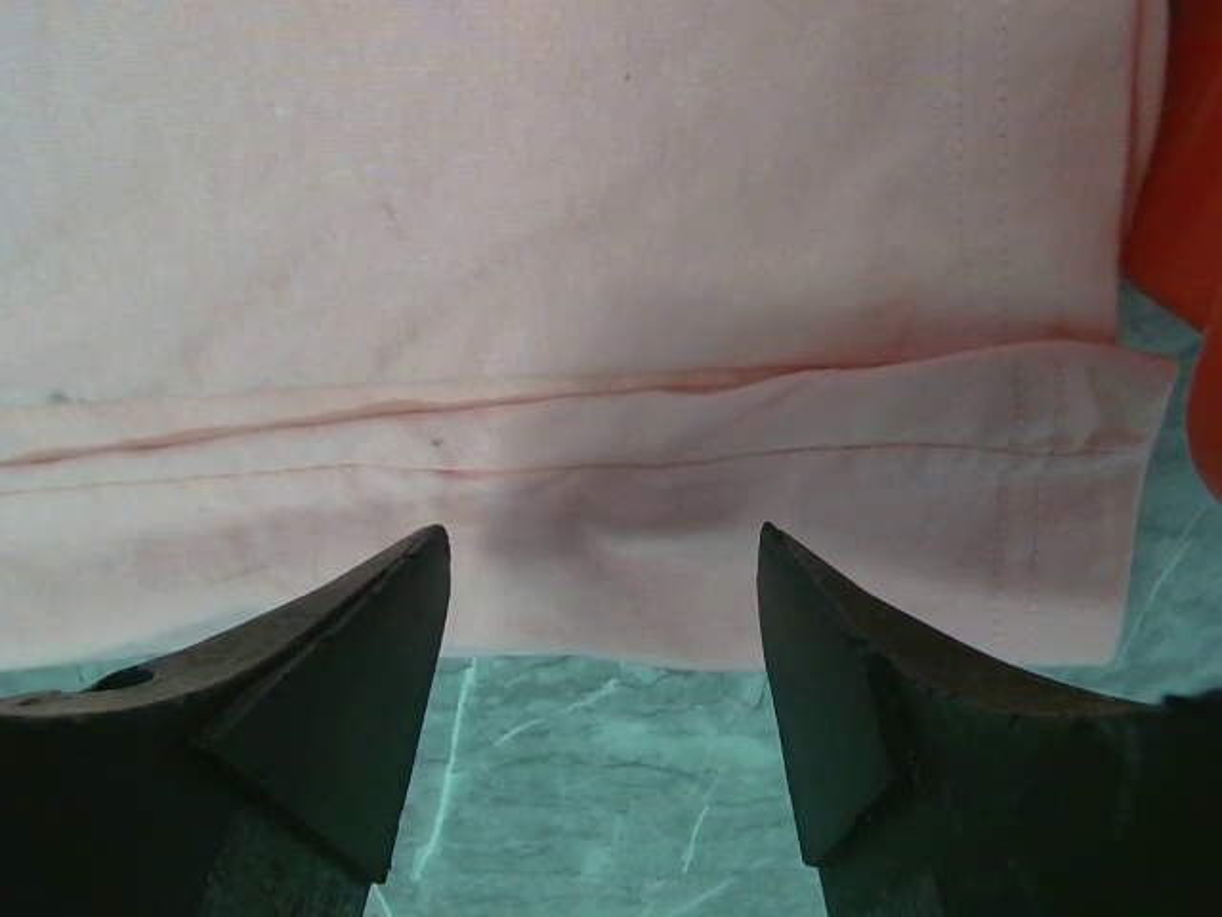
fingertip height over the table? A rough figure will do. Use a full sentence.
The fingertips are 3cm off the table.

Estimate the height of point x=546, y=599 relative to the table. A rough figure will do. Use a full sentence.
Point x=546, y=599 is 0cm above the table.

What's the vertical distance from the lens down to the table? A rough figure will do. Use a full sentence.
The camera is 15cm above the table.

